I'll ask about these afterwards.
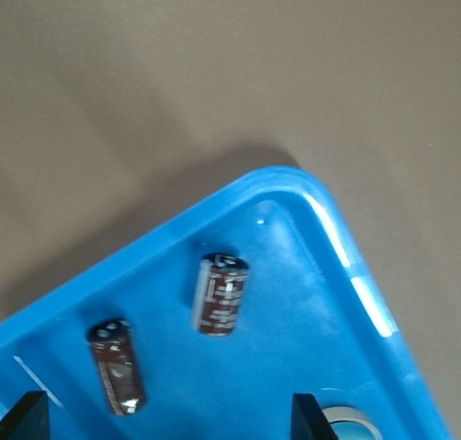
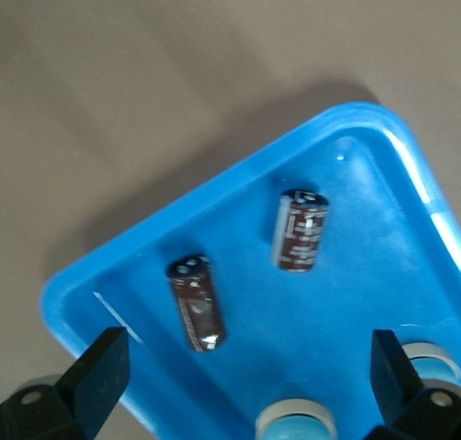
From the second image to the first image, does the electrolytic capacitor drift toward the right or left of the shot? Left.
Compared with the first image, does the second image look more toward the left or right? Left.
